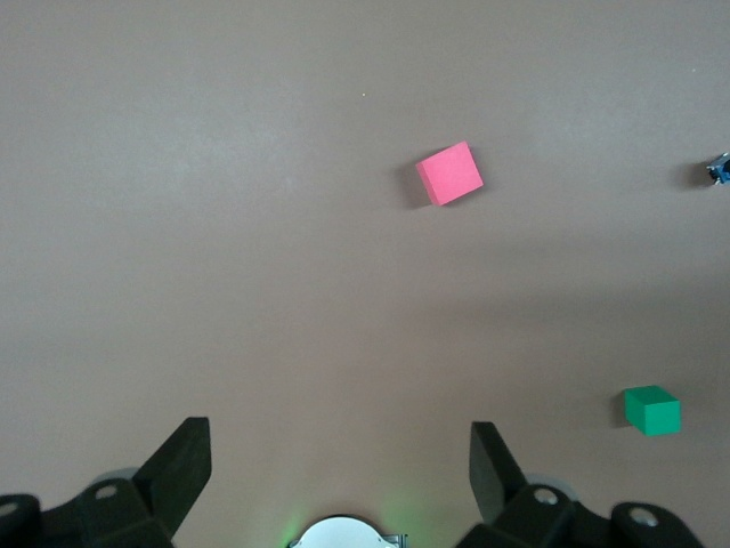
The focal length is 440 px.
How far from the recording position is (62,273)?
623 mm

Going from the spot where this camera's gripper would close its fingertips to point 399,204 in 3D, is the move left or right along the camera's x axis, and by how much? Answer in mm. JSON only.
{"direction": "right", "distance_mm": 53}

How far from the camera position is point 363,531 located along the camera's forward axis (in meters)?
0.69

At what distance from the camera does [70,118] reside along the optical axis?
581mm

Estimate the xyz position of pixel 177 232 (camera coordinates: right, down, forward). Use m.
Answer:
(-0.266, -0.065, 0.612)

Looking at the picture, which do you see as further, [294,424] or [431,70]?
[294,424]

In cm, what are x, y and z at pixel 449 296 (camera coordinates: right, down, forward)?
(11.6, 2.5, 63.3)

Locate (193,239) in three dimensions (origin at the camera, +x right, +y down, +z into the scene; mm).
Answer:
(-244, -55, 614)

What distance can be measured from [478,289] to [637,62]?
36.0cm

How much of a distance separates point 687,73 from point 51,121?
84.1 cm

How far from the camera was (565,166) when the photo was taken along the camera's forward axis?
0.60 meters

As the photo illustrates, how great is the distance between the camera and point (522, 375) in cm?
65.8

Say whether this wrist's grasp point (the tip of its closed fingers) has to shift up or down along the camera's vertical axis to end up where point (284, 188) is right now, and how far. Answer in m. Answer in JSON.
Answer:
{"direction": "up", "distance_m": 0.184}

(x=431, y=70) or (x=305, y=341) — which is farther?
(x=305, y=341)

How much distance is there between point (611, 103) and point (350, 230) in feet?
1.27

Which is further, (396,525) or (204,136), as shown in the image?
(396,525)

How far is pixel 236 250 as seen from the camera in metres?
0.62

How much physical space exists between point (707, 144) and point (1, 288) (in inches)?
39.51

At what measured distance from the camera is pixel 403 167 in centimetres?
59.6

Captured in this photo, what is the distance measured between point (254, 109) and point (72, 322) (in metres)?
0.41

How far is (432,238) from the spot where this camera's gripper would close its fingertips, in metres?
0.48

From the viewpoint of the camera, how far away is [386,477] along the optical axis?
0.69 meters

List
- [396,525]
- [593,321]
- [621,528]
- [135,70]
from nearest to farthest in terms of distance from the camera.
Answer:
[621,528] < [135,70] < [593,321] < [396,525]

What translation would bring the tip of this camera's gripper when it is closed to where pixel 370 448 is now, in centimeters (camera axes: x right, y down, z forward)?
(1.3, 19.8, 51.6)

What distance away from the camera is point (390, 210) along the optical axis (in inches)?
23.92

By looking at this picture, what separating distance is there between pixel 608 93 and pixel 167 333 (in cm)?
69.4

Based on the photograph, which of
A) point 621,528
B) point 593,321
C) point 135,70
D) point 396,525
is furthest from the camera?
point 396,525
